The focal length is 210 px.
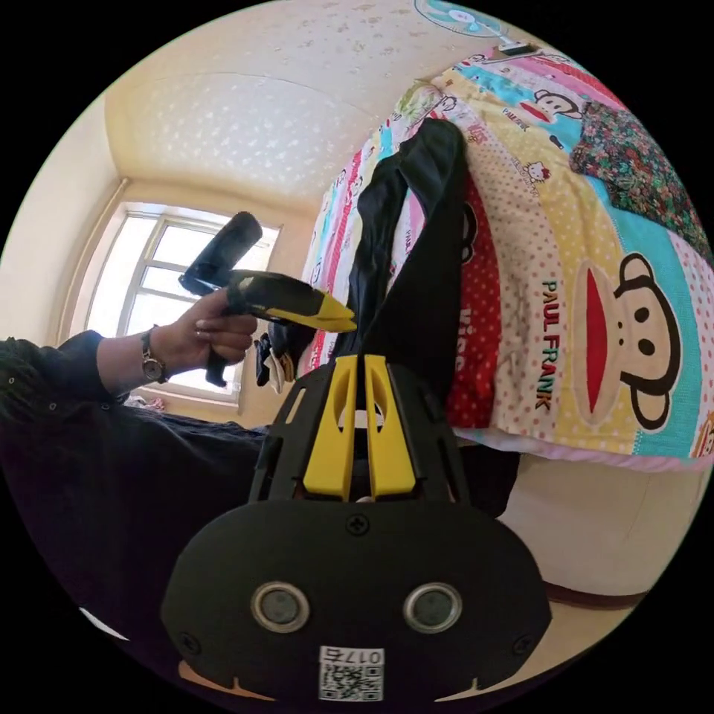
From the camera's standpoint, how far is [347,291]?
0.604 meters

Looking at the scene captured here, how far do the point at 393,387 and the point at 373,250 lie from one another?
49.6cm

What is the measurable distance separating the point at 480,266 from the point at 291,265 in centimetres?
163.3

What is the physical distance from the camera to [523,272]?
7.37 inches

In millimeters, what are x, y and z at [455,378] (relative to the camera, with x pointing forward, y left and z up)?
(253, -129, -19)

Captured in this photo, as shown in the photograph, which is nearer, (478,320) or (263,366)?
(478,320)

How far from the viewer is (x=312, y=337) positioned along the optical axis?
0.820m

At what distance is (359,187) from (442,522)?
3.462ft

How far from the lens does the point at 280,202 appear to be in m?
1.388

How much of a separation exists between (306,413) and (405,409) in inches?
1.60

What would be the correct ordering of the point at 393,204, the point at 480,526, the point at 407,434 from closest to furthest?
1. the point at 480,526
2. the point at 407,434
3. the point at 393,204

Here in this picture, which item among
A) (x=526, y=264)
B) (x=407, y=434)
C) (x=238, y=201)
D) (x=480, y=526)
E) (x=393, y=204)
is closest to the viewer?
(x=480, y=526)

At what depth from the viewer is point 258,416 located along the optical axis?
1.473 m

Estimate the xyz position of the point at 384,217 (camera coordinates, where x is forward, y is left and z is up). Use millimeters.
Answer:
(473, -75, 392)

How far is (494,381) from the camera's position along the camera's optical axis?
0.212 metres

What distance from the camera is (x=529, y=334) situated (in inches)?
7.01

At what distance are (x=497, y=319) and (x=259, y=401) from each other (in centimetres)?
159.6

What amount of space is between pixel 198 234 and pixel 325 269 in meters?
1.624

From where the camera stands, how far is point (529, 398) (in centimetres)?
17.2

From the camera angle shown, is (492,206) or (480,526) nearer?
(480,526)

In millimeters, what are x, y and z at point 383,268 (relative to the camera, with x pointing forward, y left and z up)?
(445, -61, 219)

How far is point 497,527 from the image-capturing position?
0.039m

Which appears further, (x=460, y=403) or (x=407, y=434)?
(x=460, y=403)
